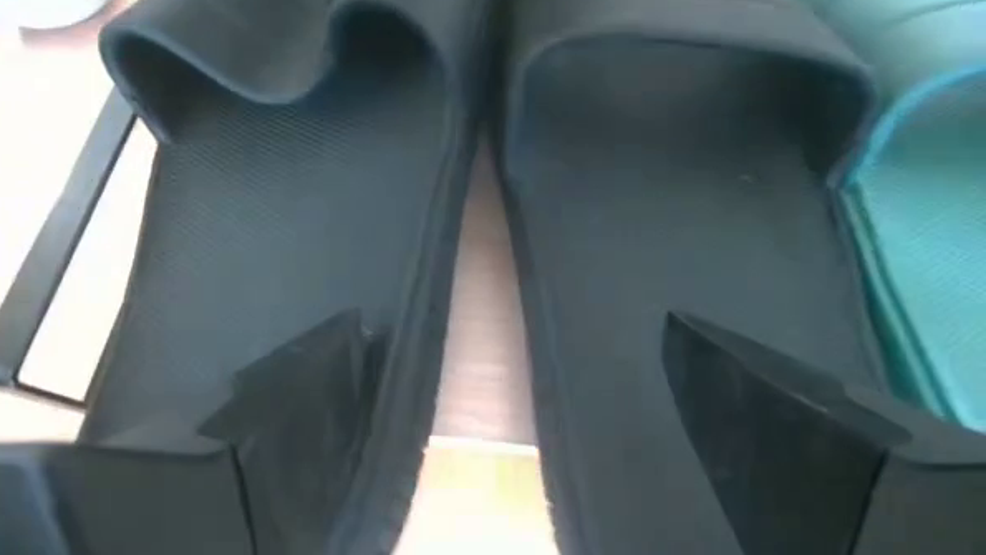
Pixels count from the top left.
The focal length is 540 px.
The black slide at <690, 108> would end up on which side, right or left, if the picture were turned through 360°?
Right.
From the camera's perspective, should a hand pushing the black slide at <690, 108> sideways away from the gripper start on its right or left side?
Left.
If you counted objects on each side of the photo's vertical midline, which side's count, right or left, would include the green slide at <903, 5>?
Right.
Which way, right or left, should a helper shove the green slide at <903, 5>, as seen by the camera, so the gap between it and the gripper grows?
Right.
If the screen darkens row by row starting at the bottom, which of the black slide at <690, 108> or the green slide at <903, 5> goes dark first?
The black slide.
